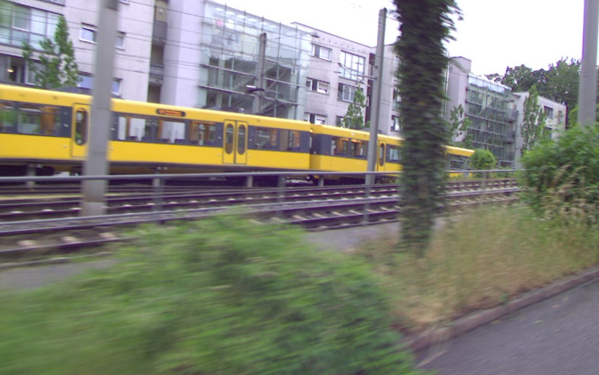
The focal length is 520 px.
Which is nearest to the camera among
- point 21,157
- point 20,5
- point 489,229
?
point 20,5

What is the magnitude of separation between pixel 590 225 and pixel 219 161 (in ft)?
61.7

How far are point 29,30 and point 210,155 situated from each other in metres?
12.7

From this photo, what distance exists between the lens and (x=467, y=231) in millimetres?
6756

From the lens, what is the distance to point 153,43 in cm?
3395

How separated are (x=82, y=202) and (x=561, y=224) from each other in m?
8.16

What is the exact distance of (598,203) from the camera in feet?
27.0

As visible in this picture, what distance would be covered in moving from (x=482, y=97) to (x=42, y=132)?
56.3m

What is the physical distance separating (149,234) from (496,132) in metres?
58.3

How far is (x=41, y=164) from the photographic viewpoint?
62.1 feet

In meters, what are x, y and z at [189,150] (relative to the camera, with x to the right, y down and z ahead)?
(-5.06, -1.65, 23.17)

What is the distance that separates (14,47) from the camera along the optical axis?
2602 cm

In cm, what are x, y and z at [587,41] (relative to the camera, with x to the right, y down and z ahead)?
(506, -250, 930)

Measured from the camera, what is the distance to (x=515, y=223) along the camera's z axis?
732 centimetres

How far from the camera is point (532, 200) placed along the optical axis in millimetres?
7447

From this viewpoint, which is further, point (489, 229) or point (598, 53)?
point (598, 53)

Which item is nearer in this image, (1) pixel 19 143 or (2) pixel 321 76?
(1) pixel 19 143

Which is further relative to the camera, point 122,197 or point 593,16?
point 122,197

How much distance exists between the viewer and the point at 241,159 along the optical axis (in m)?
25.2

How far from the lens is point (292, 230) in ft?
26.7

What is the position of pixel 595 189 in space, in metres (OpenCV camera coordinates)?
(4.29, 0.02, 7.82)

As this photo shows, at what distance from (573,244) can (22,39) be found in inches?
1102

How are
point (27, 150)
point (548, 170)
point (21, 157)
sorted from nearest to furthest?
point (548, 170) → point (21, 157) → point (27, 150)
